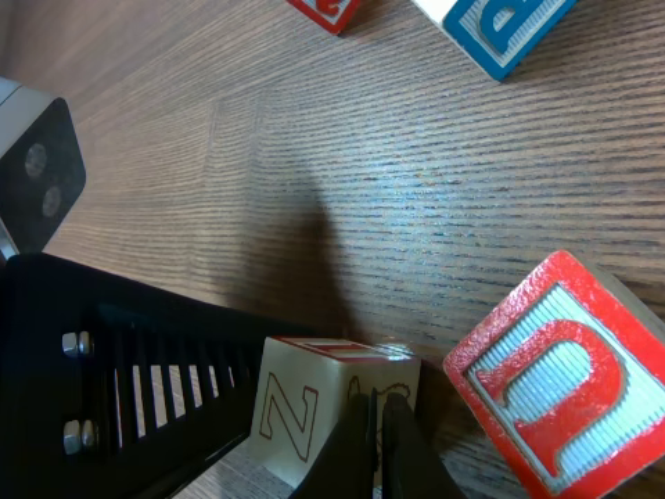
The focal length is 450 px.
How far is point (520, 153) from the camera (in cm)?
10.9
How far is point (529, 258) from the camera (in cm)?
10.4
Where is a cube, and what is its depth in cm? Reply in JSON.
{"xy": [583, 383], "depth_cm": 6.5}
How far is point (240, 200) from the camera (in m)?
0.18
